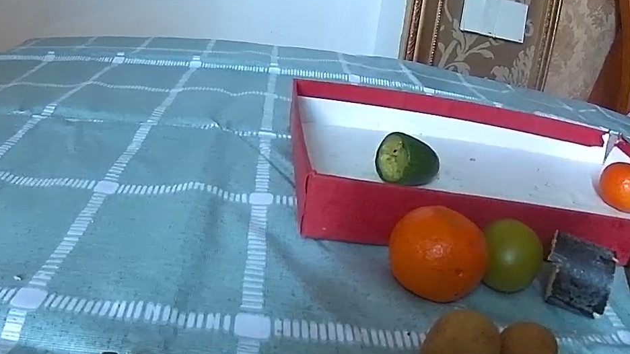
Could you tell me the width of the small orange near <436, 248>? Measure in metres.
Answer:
0.043 m
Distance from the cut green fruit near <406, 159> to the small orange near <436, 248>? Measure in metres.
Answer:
0.103 m
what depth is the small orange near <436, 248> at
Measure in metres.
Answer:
0.195 m
